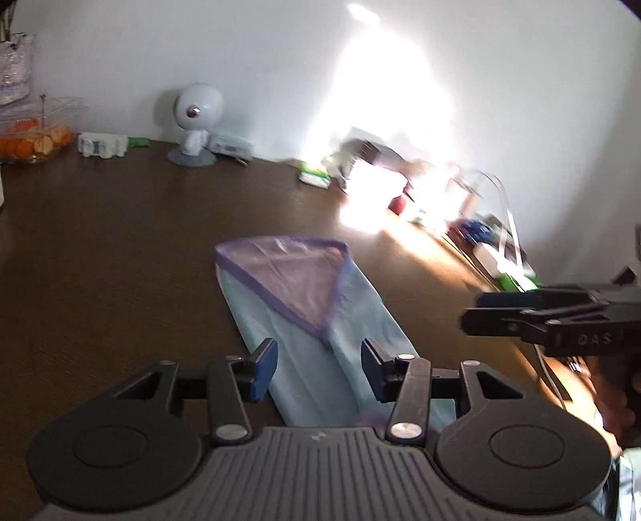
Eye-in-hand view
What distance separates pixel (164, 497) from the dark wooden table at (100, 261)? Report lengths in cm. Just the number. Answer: 28.1
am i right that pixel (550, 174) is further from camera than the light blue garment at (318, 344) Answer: yes
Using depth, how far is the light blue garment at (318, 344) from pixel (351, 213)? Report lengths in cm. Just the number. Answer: 26.8
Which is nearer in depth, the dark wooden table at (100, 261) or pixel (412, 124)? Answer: dark wooden table at (100, 261)
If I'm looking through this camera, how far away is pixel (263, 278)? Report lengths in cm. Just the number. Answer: 29.7
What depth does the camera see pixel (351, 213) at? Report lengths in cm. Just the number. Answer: 46.9
